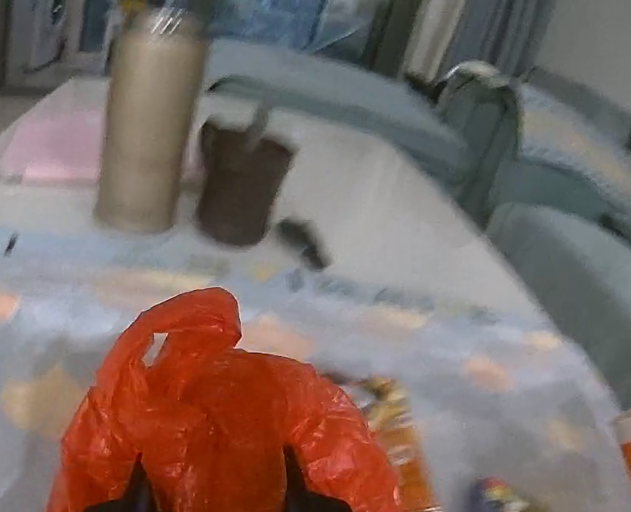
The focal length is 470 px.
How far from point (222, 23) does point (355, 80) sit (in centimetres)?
101.4

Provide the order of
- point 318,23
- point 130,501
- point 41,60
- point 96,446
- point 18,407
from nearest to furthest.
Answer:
point 130,501 < point 96,446 < point 18,407 < point 318,23 < point 41,60

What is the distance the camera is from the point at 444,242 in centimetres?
59.7

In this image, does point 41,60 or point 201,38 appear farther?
point 41,60

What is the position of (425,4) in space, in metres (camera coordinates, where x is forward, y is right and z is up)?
(2.039, 0.598, 1.266)

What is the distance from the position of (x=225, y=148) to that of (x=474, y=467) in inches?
11.75

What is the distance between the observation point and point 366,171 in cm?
74.8

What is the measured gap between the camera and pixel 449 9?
6.595ft

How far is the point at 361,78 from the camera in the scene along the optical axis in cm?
159.2

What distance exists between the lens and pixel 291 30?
2.206 metres

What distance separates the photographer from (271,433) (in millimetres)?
107

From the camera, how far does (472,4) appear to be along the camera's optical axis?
1.947 metres

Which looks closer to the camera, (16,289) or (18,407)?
(18,407)

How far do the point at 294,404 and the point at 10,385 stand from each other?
0.575 ft

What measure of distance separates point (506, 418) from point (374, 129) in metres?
0.907

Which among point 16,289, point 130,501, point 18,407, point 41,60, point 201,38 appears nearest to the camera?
point 130,501

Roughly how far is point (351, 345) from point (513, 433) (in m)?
0.145

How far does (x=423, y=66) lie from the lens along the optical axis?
7.045 ft

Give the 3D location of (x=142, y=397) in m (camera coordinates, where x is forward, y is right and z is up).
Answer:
(0.106, -0.043, -0.035)

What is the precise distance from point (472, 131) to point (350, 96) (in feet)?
1.136

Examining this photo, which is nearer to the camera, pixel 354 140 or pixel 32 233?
pixel 32 233

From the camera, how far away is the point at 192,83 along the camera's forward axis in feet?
1.046

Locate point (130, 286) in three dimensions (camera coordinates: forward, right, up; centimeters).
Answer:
(30.2, -12.7, -1.9)
